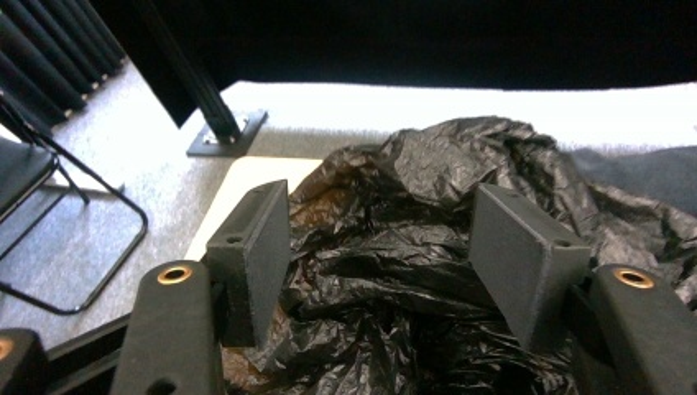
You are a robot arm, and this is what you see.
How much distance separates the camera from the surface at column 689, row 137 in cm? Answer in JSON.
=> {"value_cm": 122}
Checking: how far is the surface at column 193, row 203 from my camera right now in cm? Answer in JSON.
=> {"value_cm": 147}
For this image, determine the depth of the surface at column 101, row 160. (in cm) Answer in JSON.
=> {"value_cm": 174}
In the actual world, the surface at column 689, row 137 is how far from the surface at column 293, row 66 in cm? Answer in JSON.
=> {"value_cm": 145}
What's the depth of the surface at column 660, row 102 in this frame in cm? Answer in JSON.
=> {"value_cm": 132}
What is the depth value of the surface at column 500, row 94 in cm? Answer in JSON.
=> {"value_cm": 149}
